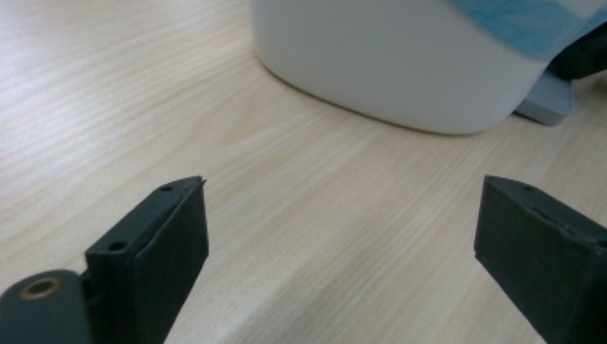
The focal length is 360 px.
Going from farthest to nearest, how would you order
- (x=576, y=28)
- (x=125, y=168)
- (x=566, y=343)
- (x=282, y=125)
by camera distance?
(x=282, y=125) > (x=125, y=168) > (x=576, y=28) > (x=566, y=343)

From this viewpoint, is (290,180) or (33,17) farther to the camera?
(33,17)

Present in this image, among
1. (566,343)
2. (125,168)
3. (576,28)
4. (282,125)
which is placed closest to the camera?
(566,343)

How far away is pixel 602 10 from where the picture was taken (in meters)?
0.142

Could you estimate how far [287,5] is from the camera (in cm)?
18.3

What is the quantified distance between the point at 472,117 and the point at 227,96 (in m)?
0.141

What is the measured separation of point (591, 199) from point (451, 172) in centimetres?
7.5

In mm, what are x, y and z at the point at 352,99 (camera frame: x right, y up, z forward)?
(28, 41, 204)

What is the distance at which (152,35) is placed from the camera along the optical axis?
0.255m

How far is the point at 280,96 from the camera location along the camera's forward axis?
220mm

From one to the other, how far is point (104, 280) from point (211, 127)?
14.5 cm

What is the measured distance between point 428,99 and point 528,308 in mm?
131

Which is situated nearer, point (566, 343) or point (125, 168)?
point (566, 343)

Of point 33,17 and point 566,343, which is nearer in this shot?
point 566,343

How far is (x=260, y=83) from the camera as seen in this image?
228mm

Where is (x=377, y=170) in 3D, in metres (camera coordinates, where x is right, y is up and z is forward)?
(0.039, 0.001, 0.187)

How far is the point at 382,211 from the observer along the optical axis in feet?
0.560

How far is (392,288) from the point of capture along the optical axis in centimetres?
14.7

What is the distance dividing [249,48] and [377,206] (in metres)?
0.151

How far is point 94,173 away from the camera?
0.175m

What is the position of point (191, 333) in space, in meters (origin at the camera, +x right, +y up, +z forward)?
(-0.041, -0.059, 0.132)

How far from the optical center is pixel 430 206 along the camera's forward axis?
174 mm

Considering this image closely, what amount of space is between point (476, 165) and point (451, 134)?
0.074 ft
